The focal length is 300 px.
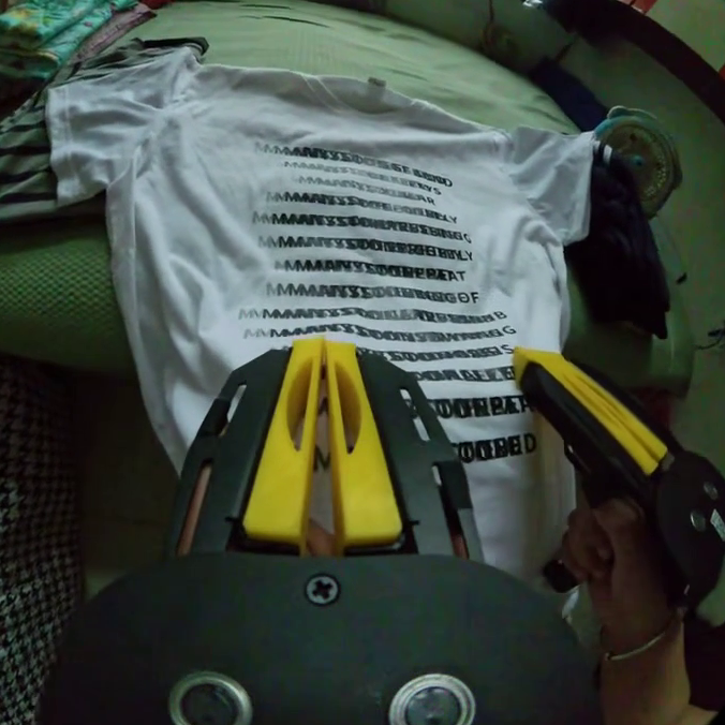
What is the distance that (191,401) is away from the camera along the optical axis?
24.3cm

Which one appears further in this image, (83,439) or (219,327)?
(83,439)

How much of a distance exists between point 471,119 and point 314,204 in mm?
499

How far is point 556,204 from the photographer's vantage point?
422 millimetres

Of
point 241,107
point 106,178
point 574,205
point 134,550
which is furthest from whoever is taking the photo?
point 134,550

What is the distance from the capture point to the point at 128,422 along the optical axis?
0.535 m

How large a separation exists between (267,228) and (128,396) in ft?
1.773

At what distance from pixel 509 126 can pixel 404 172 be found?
500mm

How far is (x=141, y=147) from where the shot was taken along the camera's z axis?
0.708 ft

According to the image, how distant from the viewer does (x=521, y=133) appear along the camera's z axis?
1.433 feet

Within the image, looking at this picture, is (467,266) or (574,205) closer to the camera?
(467,266)

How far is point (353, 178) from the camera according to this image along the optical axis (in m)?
0.334

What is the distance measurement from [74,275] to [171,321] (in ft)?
0.411

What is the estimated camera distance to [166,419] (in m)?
0.259

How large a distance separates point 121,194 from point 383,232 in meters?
0.280

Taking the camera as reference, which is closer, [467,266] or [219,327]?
[219,327]

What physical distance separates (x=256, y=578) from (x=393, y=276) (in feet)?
0.989

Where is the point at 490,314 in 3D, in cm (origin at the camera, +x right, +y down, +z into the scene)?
(14.7, -5.4, 32.8)

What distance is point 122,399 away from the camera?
537 mm

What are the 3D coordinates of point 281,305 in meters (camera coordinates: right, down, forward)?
(-0.074, -0.053, 0.268)

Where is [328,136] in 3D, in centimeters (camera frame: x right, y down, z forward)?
(-3.8, -30.6, 34.0)

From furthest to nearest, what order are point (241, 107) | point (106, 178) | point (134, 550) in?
point (134, 550) > point (241, 107) > point (106, 178)

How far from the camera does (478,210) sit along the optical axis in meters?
0.391
